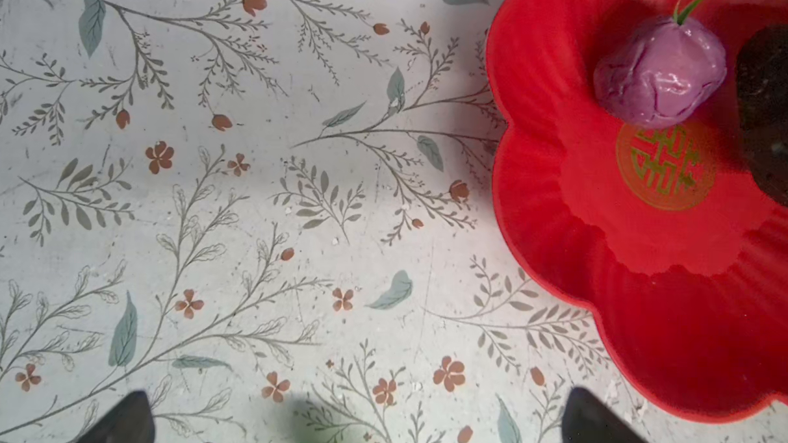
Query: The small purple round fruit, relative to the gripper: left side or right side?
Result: right
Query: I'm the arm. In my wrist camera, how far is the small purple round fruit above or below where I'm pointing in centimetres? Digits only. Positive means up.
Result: +2.8
